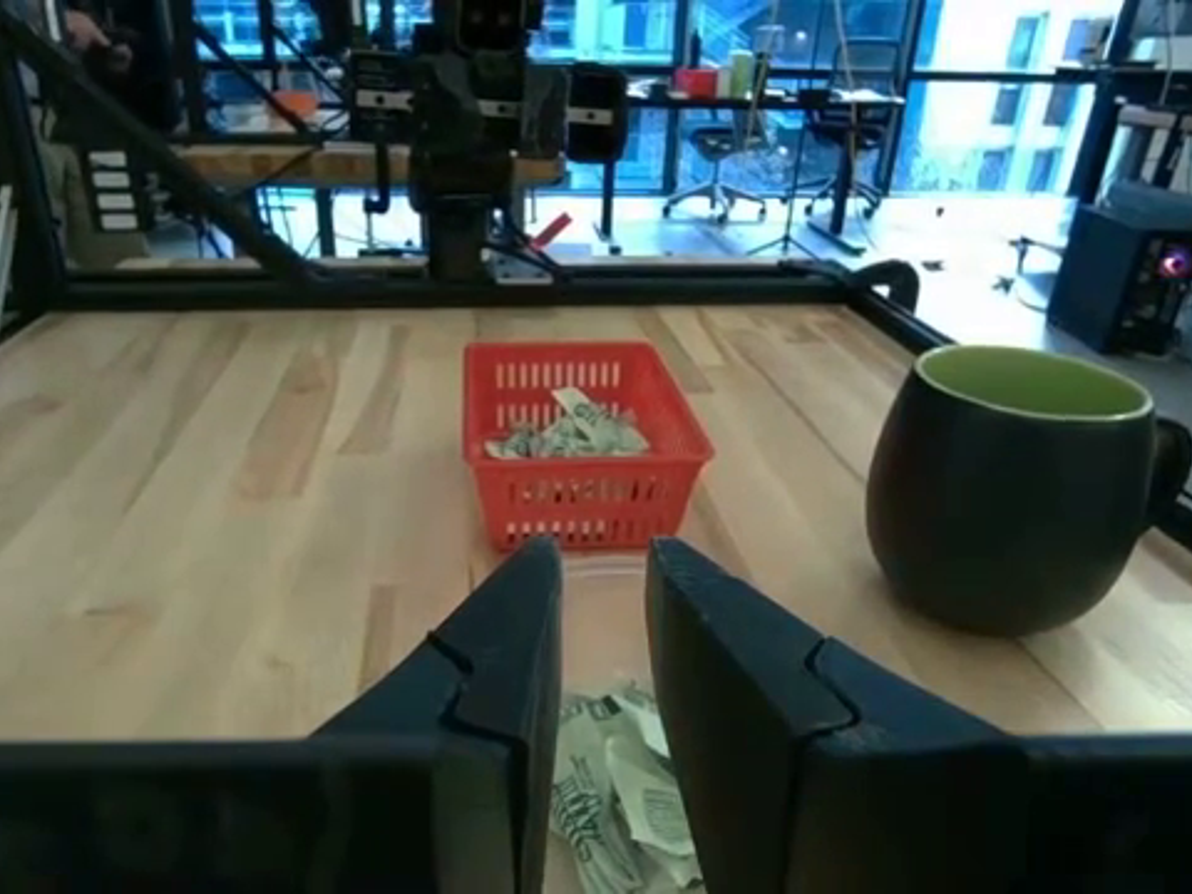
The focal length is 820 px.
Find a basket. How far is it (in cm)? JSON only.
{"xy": [607, 500], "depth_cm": 37.5}
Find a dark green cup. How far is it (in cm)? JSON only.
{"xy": [1031, 458], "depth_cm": 29.1}
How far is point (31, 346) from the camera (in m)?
0.631
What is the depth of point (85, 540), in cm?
39.1
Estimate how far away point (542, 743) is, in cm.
8.0
